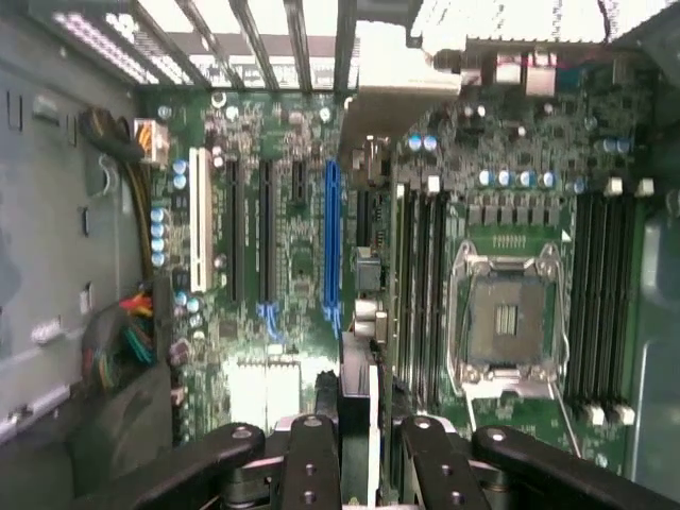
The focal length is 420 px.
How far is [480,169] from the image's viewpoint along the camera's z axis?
0.268m

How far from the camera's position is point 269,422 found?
27.4 centimetres

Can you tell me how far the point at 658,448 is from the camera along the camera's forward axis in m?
0.262

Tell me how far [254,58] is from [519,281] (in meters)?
0.208

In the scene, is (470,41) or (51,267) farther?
(470,41)

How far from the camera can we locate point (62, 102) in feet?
0.618

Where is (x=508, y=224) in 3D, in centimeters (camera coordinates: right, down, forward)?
(11.0, -2.3, 27.0)

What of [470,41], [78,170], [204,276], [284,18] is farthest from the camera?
[204,276]

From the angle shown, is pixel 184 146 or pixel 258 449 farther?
pixel 184 146

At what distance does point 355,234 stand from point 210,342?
0.385 ft

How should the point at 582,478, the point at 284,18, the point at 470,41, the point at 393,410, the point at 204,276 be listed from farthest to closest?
the point at 204,276 > the point at 470,41 > the point at 284,18 > the point at 393,410 > the point at 582,478

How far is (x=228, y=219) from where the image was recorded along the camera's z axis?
0.264m

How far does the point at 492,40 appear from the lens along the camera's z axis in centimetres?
22.7

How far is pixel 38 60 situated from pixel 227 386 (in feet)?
0.664

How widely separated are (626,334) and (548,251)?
78 millimetres

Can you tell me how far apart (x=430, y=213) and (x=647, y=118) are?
15.4 centimetres

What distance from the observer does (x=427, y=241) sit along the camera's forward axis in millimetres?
267

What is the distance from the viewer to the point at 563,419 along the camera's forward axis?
0.277 m

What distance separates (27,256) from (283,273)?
13.7 centimetres

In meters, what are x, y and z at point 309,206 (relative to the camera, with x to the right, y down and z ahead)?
(-0.019, -0.034, 0.267)

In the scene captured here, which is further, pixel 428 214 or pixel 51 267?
pixel 428 214

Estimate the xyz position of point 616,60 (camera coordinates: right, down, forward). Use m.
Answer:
(0.161, -0.116, 0.239)

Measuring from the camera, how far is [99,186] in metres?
0.219
